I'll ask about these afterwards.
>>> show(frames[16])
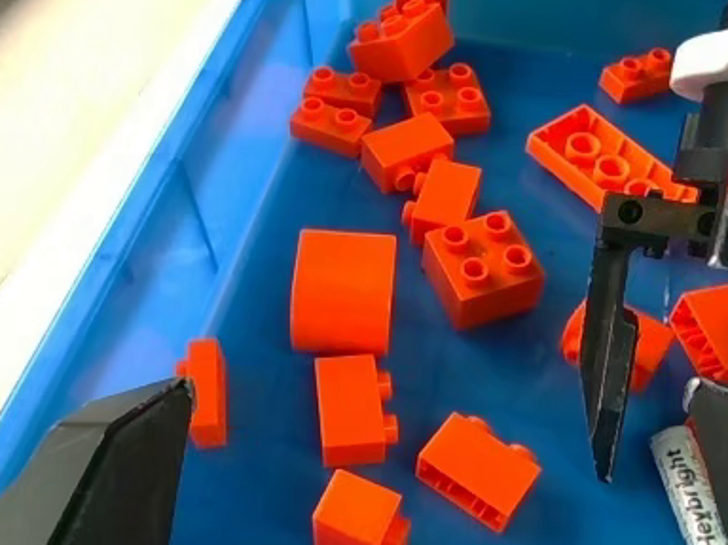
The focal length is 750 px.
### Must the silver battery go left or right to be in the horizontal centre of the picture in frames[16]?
left

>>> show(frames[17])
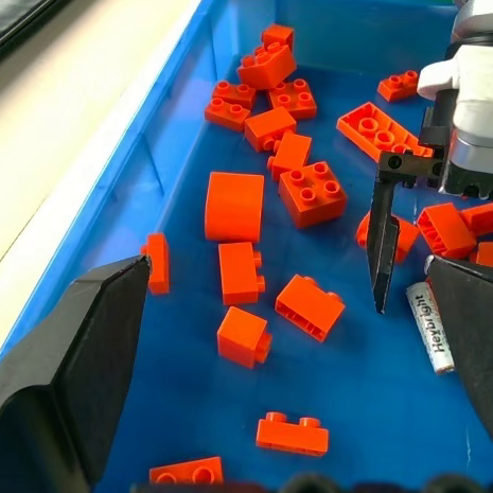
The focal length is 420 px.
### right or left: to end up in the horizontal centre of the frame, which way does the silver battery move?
left

